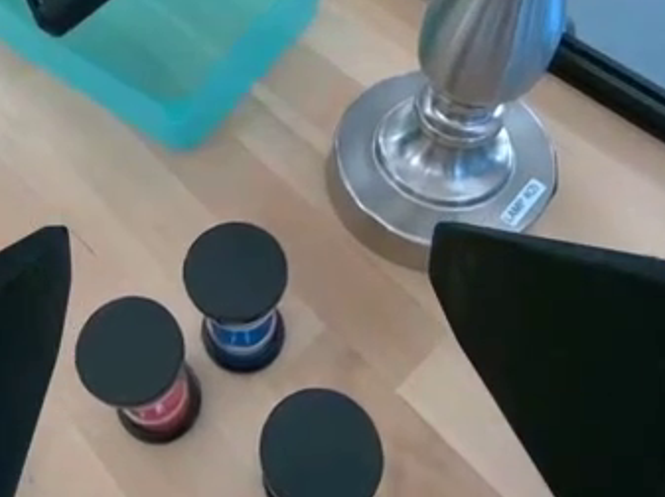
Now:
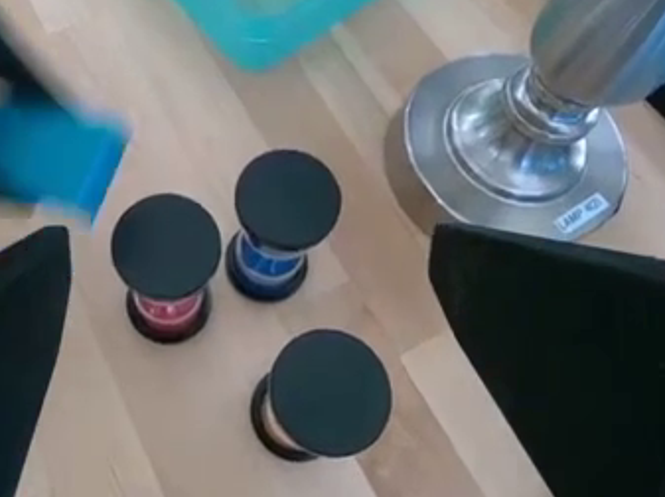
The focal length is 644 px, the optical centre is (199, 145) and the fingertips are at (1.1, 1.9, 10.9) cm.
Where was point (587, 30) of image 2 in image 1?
[463, 40]
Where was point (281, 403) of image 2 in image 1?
[275, 477]
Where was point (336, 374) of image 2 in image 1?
[323, 434]
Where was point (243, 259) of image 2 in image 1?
[217, 337]
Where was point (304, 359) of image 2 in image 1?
[289, 427]
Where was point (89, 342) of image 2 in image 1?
[89, 463]
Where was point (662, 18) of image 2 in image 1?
[520, 14]
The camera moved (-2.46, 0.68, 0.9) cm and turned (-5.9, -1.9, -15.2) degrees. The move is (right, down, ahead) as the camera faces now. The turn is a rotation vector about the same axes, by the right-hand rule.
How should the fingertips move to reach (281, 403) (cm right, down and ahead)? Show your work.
Same point in image 1: (275, 477)
Lens distortion: small
With the camera's turn undone = (275, 477) rotated by (5.9, 1.9, 15.2) degrees = (215, 409)
Shift in x = 215 - 281 = -66 px
Pixels from centre = 215 - 199 = 16 px
Depth = (focal length * move right - pixels from centre * move ahead) / shift = (644 * (-2.46) - 16 * 0.9) / (-66) = (-1584.24 - 14.4) / (-66) = -1598.64 / (-66) = 24.2 cm
Right of the camera = (x - centre x) * depth / focal length = (281 - 199) * 24.2 / 644 = 3.1 cm
Down from the camera = (y - centre y) * depth / focal length = (403 - 145) * 24.2 / 644 = 9.7 cm
From the fingertips = (right, down, depth) - fingertips = (3.1, 9.7, 24.2) - (1.1, 1.9, 10.9) = (2.0, 7.8, 13.3) cm
Would the fingertips close on that exact spot? no
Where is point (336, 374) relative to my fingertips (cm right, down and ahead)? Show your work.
Same point in image 1: (323, 434)
Lens distortion: small
With the camera's turn undone = (323, 434) rotated by (5.9, 1.9, 15.2) degrees = (271, 383)
Shift in x = 271 - 336 = -65 px
Pixels from centre = 271 - 199 = 72 px
Depth = (focal length * move right - pixels from centre * move ahead) / shift = (644 * (-2.46) - 72 * 0.9) / (-65) = (-1584.24 - 64.8) / (-65) = -1649.04 / (-65) = 25.4 cm
Right of the camera = (x - centre x) * depth / focal length = (336 - 199) * 25.4 / 644 = 5.4 cm
Down from the camera = (y - centre y) * depth / focal length = (374 - 145) * 25.4 / 644 = 9.0 cm
From the fingertips = (right, down, depth) - fingertips = (5.4, 9.0, 25.4) - (1.1, 1.9, 10.9) = (4.3, 7.1, 14.5) cm
Would the fingertips close on that exact spot? no
